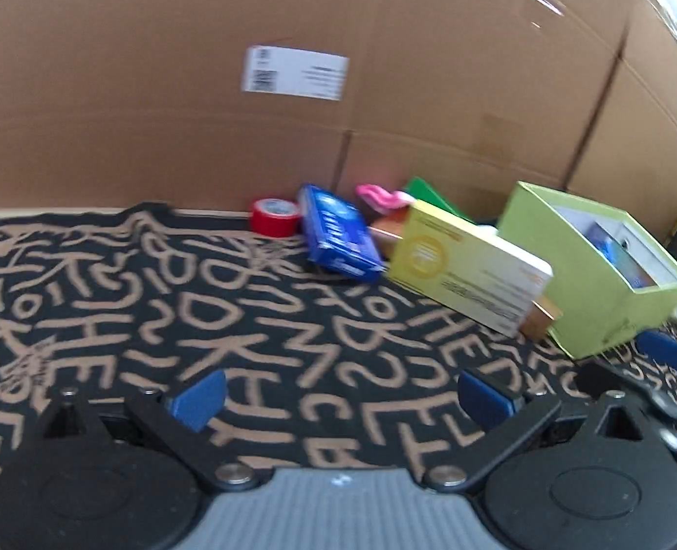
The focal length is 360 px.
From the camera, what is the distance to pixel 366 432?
180 millimetres

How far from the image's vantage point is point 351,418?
185 millimetres

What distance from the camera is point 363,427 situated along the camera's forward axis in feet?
0.598

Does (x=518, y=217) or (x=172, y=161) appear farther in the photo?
(x=518, y=217)

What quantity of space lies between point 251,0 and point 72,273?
24.1cm

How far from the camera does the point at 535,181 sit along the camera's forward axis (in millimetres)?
422

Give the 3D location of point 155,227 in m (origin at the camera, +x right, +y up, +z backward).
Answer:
(-0.146, 0.038, -0.263)

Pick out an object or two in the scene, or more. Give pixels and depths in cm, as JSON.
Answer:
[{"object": "large cardboard wall", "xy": [290, 87], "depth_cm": 27.2}, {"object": "open green box", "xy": [599, 268], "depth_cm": 24.6}, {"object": "red tape roll", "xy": [273, 217], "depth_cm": 30.4}, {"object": "blue box", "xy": [340, 233], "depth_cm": 28.1}, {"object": "yellow-and-white box", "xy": [470, 277], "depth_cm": 26.9}]

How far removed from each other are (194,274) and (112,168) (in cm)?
13.5

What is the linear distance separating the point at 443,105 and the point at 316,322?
24.5cm

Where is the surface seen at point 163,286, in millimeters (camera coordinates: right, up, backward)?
(-117, -7, -225)

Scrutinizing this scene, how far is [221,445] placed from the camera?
0.153 m

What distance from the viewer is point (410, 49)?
0.274 m

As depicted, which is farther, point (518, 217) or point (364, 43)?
point (518, 217)

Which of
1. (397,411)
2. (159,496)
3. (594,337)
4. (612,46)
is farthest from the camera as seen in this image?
(612,46)

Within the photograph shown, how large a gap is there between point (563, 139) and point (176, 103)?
452mm

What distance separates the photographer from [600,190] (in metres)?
0.463

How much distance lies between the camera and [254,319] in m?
0.226
